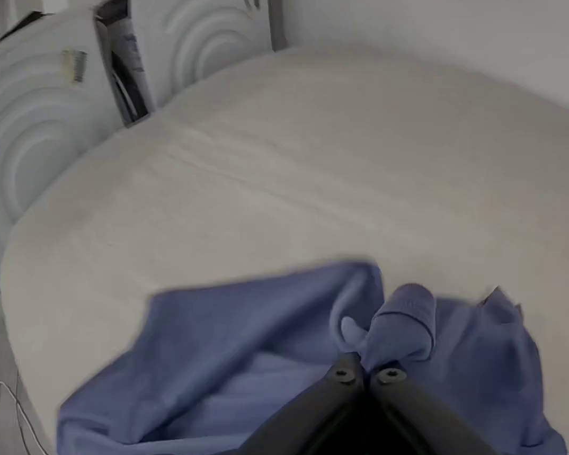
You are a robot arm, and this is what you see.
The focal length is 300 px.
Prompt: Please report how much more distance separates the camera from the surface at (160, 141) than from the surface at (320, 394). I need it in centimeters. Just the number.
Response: 47.8

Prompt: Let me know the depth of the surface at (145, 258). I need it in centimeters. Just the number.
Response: 35.0

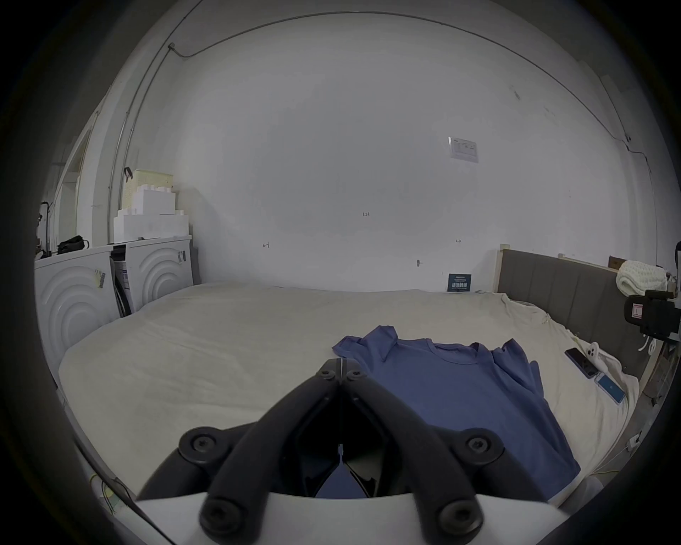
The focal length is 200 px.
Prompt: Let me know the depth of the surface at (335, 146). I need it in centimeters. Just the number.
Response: 110.5

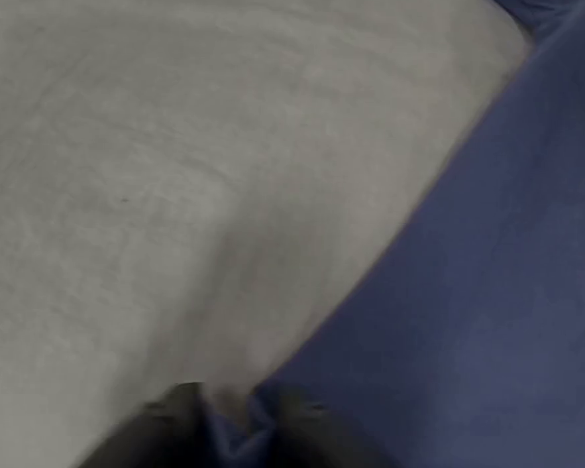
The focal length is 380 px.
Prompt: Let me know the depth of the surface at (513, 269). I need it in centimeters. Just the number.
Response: 18.7

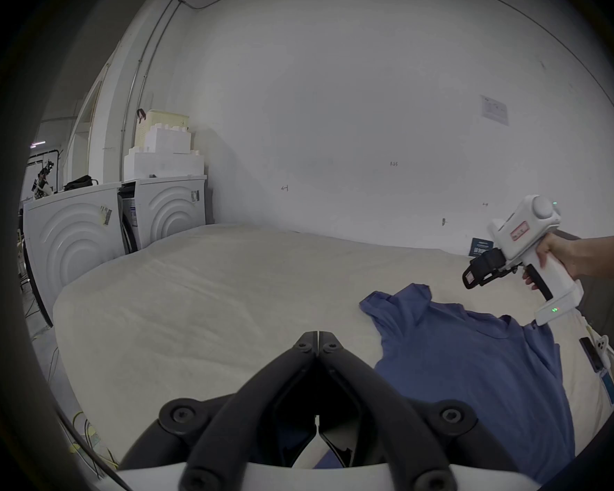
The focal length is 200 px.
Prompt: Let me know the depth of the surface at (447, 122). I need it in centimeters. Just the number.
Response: 78.6

